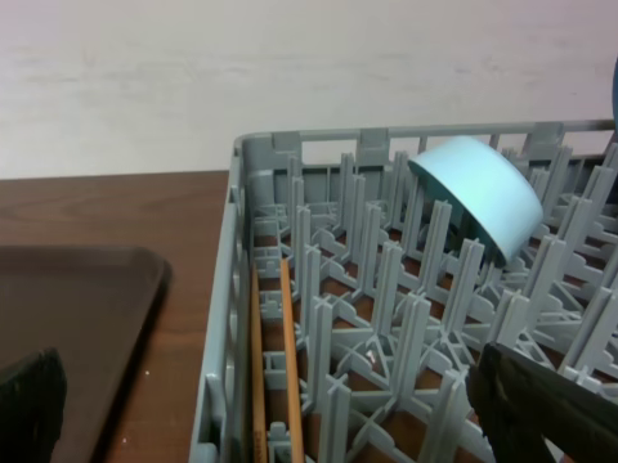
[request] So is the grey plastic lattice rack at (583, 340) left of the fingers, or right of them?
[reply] Easy: right.
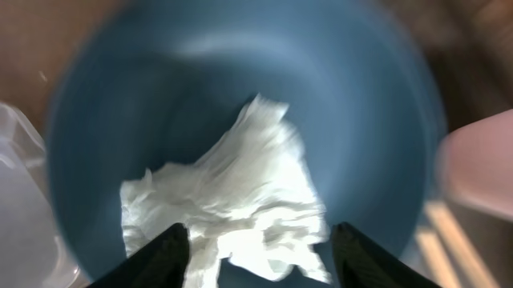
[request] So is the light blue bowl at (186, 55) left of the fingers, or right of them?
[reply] Easy: left.
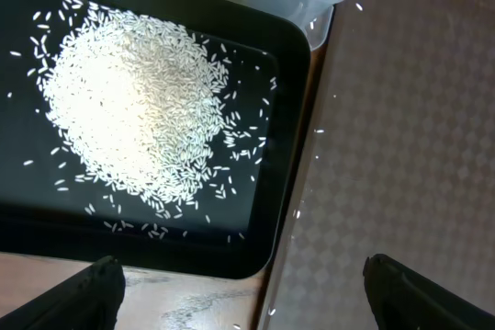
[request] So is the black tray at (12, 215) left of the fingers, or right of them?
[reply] Easy: left.
